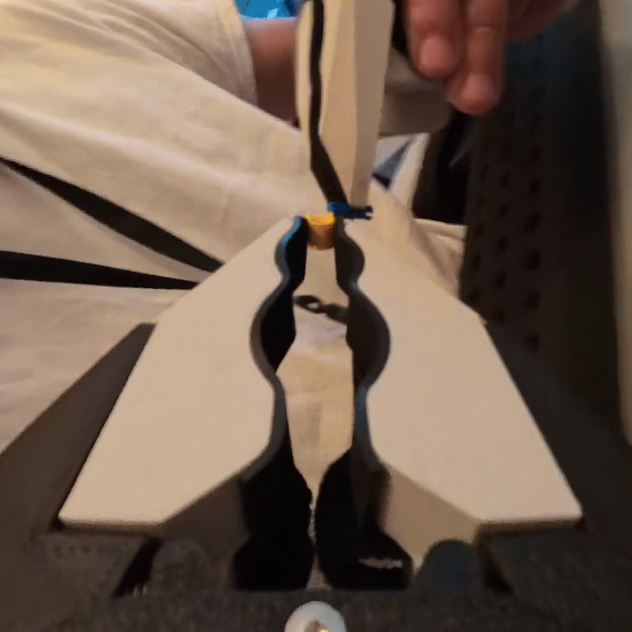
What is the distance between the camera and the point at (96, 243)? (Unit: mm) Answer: 304 mm
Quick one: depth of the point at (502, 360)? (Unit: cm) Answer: 8.7 cm
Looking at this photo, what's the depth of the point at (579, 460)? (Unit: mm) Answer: 72 mm
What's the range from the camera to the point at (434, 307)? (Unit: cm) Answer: 9.9 cm
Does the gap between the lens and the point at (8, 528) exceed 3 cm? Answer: yes
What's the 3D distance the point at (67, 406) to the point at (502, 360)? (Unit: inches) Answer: 2.7 in
